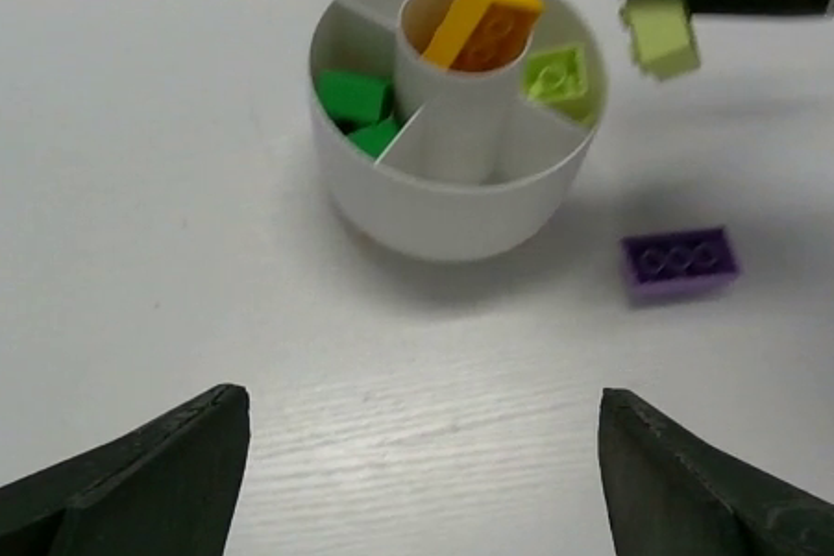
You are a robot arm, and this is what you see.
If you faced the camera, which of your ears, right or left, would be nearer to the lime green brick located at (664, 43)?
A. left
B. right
A. left
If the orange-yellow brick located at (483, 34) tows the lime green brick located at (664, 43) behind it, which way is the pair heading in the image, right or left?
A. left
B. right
A. left
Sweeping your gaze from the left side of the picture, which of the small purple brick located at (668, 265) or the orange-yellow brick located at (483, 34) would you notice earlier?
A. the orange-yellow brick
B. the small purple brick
A. the orange-yellow brick
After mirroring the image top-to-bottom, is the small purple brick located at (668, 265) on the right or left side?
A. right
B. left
A. right
